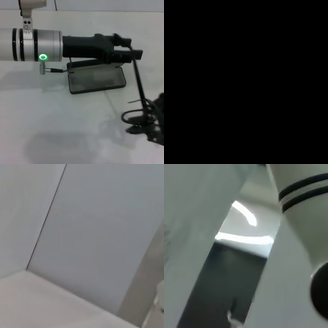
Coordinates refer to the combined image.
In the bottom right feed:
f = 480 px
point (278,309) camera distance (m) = 0.79
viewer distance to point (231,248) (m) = 3.89
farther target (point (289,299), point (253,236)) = point (253,236)
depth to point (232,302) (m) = 3.79
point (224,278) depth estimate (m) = 3.88
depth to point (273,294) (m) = 0.80
